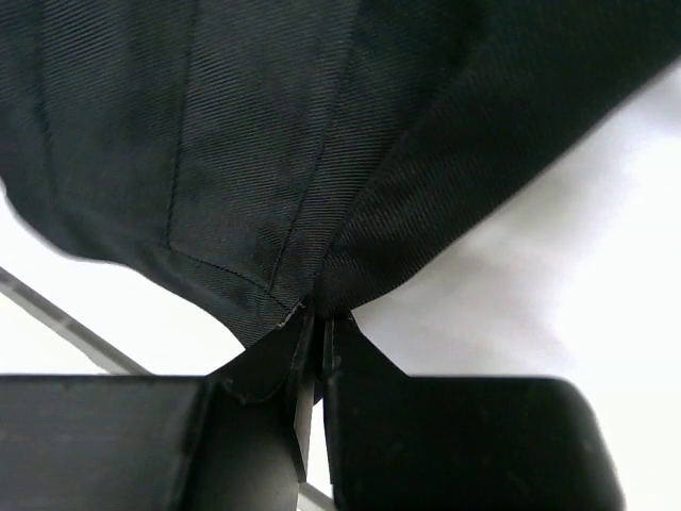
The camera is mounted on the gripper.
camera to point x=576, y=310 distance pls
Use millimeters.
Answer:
Point x=576, y=310 sits about 117 millimeters away.
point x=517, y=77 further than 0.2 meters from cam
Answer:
No
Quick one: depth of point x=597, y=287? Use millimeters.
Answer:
111 millimeters.
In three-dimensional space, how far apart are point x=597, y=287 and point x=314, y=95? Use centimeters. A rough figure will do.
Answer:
~9 centimeters
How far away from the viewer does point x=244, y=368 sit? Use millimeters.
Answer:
Close to 83 millimeters.
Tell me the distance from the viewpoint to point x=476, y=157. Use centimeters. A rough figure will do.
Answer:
Point x=476, y=157 sits about 11 centimeters away.
